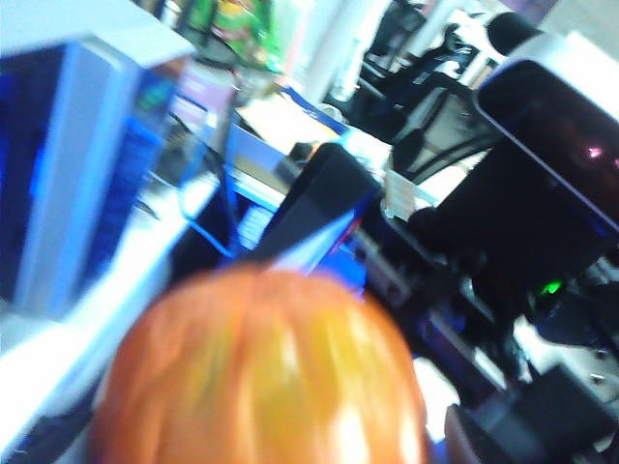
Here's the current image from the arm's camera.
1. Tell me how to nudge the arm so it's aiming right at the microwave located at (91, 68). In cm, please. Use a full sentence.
The alignment correction needed for the microwave in the end effector's frame is 11.8 cm left and 4.1 cm up.
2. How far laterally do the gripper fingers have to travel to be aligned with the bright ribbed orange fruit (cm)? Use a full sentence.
The horizontal offset in the image from the tool tip to the bright ribbed orange fruit is 0.4 cm right.
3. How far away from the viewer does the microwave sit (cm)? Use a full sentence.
The distance from the camera to the microwave is 24.4 cm.
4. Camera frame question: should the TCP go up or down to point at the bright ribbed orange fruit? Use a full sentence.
To point straight at the bright ribbed orange fruit, the robot's hand shifts in its camera picture up.
